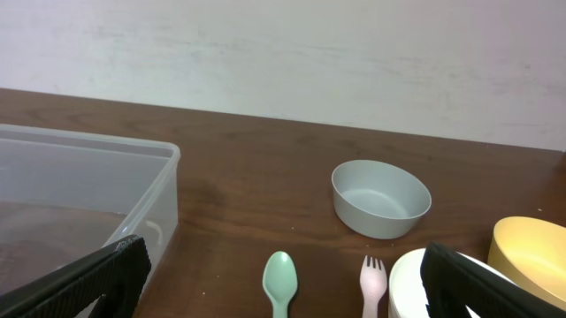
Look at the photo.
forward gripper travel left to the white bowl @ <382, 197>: 27.4 cm
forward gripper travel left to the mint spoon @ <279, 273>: 13.3 cm
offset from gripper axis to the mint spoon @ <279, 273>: 0.1 cm to the left; 14.5 cm down
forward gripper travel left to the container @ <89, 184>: 20.4 cm
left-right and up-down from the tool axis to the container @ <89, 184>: 21.4 cm to the left; 8.8 cm down
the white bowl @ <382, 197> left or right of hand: right
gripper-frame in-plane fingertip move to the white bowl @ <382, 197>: 14.2 cm to the right; 14.7 cm down
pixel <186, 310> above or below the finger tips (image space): below
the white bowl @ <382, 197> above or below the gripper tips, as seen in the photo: above
